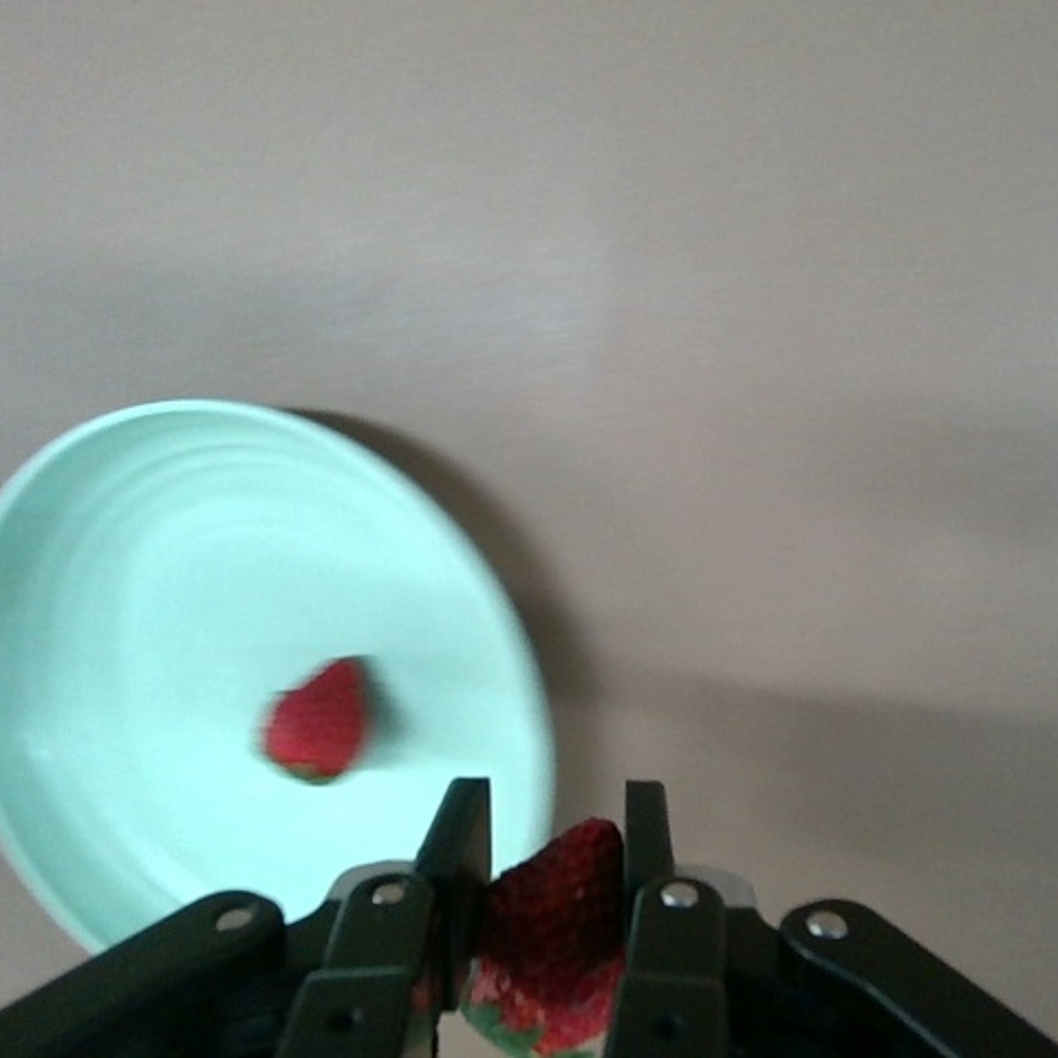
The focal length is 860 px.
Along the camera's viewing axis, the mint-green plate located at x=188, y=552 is 270 mm out.
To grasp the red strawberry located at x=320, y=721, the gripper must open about 32 mm.
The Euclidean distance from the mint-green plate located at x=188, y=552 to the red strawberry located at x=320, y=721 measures 73 mm.
